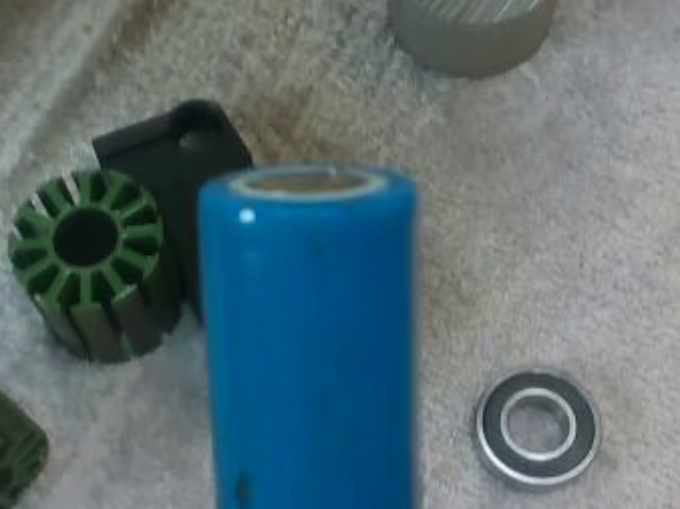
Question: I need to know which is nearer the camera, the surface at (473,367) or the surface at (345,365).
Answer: the surface at (345,365)

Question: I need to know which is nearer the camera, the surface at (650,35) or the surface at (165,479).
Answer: the surface at (165,479)

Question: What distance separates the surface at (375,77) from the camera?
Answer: 371 millimeters

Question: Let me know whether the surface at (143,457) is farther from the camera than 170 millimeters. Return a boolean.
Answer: true

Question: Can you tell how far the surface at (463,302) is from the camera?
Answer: 340 millimeters

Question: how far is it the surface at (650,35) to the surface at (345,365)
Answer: 316 millimeters

